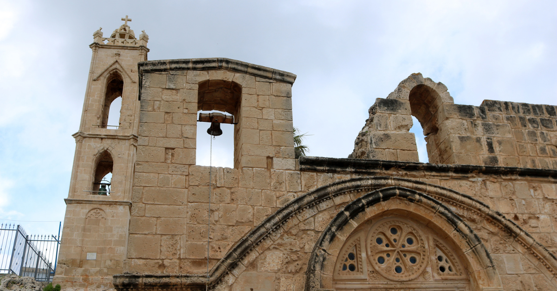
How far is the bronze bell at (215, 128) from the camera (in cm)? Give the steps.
Edge pixels: (206, 131), (222, 131)
Physical span ≈ 22.0 cm
Span in pixels = 222 − 206 = 16 px
Focal length ≈ 450 px
Distance = focal length × physical span / span in pixels = 450 × 22.0 / 16 = 618.8 cm
